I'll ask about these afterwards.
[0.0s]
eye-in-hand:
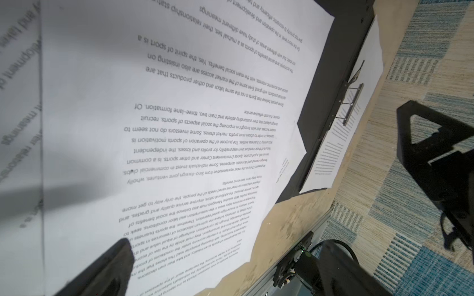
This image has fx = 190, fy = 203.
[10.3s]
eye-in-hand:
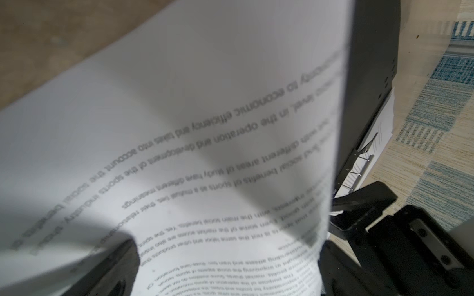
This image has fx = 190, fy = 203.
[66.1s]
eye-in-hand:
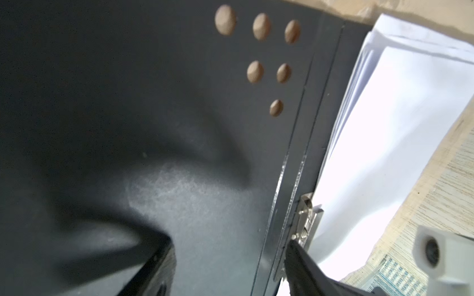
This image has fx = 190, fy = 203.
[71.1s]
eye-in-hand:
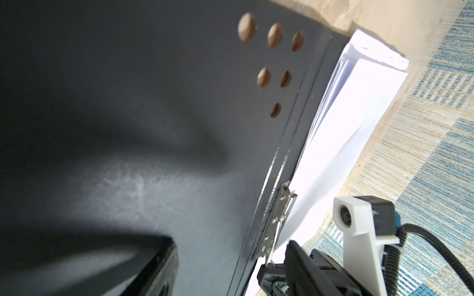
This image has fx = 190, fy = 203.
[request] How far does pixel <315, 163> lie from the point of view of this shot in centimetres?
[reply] 17.0 cm
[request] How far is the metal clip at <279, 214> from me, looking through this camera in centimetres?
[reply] 16.9 cm
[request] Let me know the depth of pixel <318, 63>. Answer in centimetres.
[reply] 10.3 cm
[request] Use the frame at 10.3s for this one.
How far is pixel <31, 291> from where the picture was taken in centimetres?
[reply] 6.3 cm
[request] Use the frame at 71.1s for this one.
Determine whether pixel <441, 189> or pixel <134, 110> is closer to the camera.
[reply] pixel <134, 110>
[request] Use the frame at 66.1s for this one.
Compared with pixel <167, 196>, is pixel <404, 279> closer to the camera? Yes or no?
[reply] no
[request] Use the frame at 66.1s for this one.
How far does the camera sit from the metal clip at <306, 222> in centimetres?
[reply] 13.2 cm
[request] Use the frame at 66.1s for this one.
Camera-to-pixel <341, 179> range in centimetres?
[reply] 13.6 cm
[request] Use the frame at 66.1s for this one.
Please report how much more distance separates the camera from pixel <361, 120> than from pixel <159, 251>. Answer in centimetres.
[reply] 3.4 cm
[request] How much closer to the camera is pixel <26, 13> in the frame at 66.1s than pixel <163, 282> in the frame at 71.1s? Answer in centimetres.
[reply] 4.4 cm
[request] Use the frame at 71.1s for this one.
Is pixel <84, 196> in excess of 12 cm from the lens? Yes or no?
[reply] no
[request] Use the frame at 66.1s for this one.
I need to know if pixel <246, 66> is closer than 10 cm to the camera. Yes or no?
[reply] yes
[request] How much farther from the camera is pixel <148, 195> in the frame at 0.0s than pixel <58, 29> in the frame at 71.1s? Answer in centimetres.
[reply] 8.7 cm
